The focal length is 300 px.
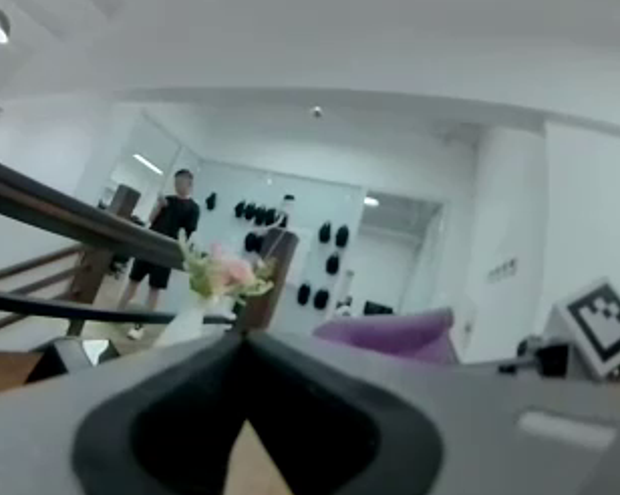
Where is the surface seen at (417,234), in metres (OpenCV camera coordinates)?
(1.780, -0.185, 5.105)

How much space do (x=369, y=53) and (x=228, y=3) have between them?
1.761 meters

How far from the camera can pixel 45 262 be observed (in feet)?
5.620

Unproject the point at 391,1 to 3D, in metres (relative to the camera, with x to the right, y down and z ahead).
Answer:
(0.806, -2.020, 2.082)

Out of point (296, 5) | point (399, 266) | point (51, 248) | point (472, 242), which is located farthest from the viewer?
point (399, 266)

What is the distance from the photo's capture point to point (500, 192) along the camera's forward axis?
3115mm

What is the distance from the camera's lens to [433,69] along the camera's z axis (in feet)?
6.150

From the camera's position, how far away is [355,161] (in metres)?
4.467

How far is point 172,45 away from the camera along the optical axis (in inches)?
97.39

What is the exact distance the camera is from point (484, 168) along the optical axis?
3.941 metres

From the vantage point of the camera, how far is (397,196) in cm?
437.9

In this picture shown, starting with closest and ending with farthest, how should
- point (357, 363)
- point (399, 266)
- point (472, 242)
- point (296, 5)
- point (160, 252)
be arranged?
point (357, 363), point (160, 252), point (296, 5), point (472, 242), point (399, 266)

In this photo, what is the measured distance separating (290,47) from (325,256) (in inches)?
116.22

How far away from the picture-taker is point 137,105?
3224 mm

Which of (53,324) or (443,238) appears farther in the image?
(443,238)

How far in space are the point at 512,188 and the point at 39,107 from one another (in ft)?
20.478

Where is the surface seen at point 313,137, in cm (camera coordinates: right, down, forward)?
(8.9, -170.5, 458.3)

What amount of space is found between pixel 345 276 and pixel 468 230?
1811 millimetres

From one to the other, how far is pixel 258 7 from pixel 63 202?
9.526 feet

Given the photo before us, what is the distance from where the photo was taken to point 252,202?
468.2 cm

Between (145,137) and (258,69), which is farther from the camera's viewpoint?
(145,137)

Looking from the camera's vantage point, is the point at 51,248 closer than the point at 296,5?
Yes

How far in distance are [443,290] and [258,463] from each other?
378.1cm
